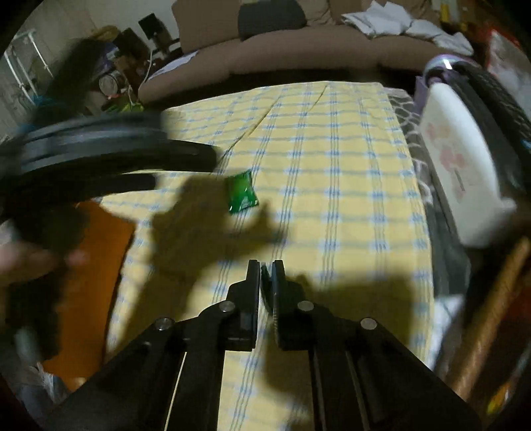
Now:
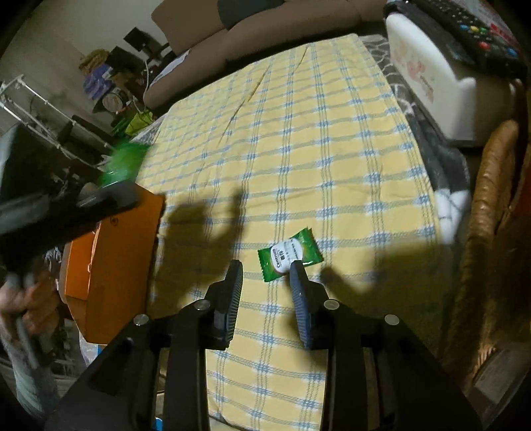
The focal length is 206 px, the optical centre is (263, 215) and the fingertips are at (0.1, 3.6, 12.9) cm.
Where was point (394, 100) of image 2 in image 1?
[414, 181]
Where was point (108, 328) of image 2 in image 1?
[71, 358]
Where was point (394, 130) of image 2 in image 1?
[409, 220]
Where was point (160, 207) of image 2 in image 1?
[128, 236]
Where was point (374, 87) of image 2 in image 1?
[395, 159]
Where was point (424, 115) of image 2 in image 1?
[441, 206]
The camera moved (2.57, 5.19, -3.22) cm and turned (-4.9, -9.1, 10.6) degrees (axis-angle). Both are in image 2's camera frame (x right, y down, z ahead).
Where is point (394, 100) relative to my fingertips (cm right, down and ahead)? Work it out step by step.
Match in image 1: (414, 181)
Lens distortion: large, but it has little effect on this depth
Corrected for the turn = (414, 181) rotated by (4.9, 9.1, -10.6) degrees = (464, 121)
Parallax in x = 464 − 394 = 70 px
Pixels from centre = 464 − 263 = 201 px
Depth = (focal length × move right − pixels from centre × move ahead) / parallax = (206 × 2.57 − 201 × (-3.22)) / 70 = (529.42 − (-647.22)) / 70 = 1176.64 / 70 = 16.8 cm
Right of the camera ≈ 14.5 cm
Down from the camera ≈ -12.7 cm
From the fingertips = (right, down, depth) − fingertips = (14.5, -12.7, 16.8) − (0.1, 3.6, 12.9) = (14.4, -16.3, 3.9) cm
Between the fingers? no
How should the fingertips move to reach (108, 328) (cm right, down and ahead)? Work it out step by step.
Match in image 1: (71, 358)
Lens distortion: too large to triangulate
Depth ≈ 17.9 cm
Right of the camera ≈ -20.4 cm
Down from the camera ≈ 14.9 cm
From the fingertips = (right, down, depth) − fingertips = (-20.4, 14.9, 17.9) − (0.1, 3.6, 12.9) = (-20.5, 11.3, 5.0) cm
Between the fingers? no
